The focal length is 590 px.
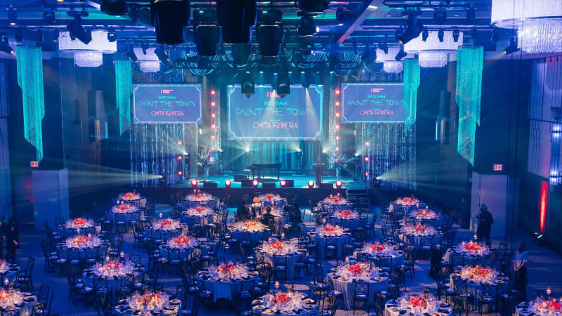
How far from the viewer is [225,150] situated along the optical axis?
2533 cm

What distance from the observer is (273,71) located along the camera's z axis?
63.4 feet

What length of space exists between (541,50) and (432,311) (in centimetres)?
414

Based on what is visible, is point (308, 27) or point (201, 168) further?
point (201, 168)

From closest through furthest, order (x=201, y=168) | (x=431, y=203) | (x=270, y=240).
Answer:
(x=270, y=240) < (x=431, y=203) < (x=201, y=168)

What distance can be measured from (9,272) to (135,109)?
1306 centimetres

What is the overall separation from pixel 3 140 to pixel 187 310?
34.2 ft

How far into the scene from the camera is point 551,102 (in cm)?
1505

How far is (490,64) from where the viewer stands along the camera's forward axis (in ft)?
54.2

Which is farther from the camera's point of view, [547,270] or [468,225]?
[468,225]

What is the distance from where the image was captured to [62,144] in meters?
17.7

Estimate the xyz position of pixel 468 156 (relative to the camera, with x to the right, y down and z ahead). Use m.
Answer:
(4.14, -0.04, 12.95)

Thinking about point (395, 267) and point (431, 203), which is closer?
point (395, 267)

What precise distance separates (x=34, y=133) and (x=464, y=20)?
1016 centimetres

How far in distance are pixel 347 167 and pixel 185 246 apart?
44.1 feet

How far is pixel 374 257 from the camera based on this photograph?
12.1m

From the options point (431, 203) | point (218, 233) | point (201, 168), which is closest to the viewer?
point (218, 233)

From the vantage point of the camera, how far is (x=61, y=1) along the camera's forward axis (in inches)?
414

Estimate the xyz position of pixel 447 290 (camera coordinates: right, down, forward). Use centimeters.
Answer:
(298, 237, 1049)

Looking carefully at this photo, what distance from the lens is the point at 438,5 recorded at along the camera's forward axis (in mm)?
10648

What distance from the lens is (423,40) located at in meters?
12.1

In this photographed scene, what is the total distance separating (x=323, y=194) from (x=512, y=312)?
36.7 feet

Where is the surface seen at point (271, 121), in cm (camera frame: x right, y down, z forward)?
(-38, -150, 2373)
